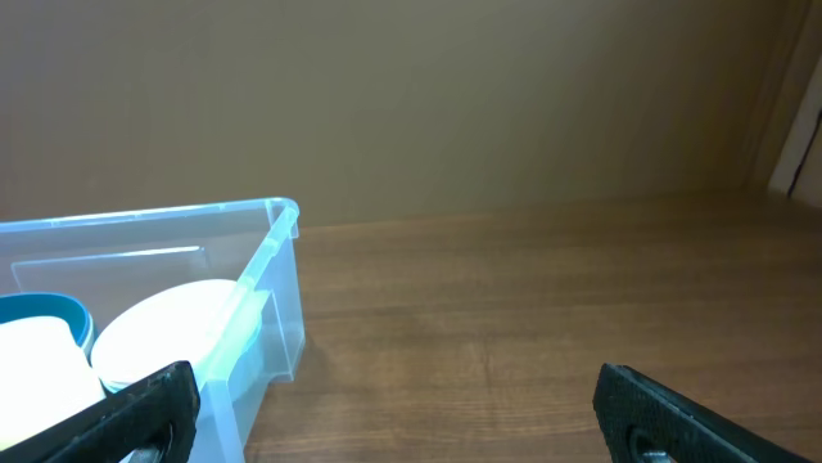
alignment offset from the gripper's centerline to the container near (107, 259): left by 28.5 cm and down by 11.5 cm
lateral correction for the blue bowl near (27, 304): left
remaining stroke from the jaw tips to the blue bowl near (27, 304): 23.6 cm
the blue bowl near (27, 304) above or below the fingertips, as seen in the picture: above
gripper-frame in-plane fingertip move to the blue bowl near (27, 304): left by 34.3 cm and down by 14.3 cm
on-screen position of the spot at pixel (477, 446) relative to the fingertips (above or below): below
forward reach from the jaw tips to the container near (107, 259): 26.9 cm
